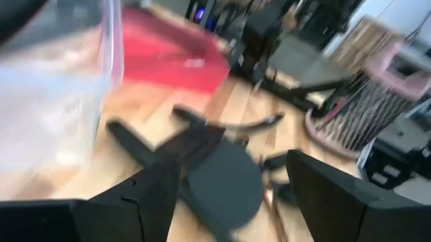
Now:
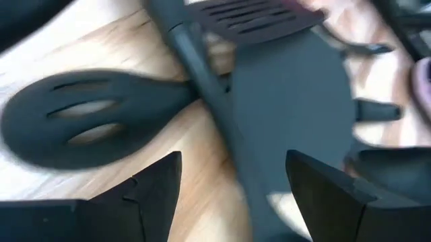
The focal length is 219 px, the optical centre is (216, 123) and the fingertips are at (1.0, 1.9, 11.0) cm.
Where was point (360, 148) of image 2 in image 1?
[278, 187]
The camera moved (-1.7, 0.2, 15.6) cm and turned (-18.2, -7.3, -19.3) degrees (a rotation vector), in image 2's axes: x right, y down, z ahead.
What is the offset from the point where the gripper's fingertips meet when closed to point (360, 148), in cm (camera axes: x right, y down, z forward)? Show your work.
Match in image 1: (278, 187)
Lens distortion: small
Without the rotation = (278, 187) rotated by (18.2, 7.3, 19.3) degrees = (292, 139)
Shift in x = 292 - 360 = -68 px
Pixels from centre = 292 - 216 = 76 px
Depth = (focal length * move right - pixels from centre * move ahead) / shift = (219 * (-1.7) - 76 * 15.6) / (-68) = (-372.3 - 1185.6) / (-68) = -1557.9 / (-68) = 22.9 cm
Right of the camera ~ 15.2 cm
Down from the camera ~ 2.7 cm
Offset = (right, down, depth) - fingertips = (15.2, 2.7, 22.9) - (1.0, 1.9, 11.0) = (14.2, 0.8, 11.9) cm
Is that point where the fingertips would close? no
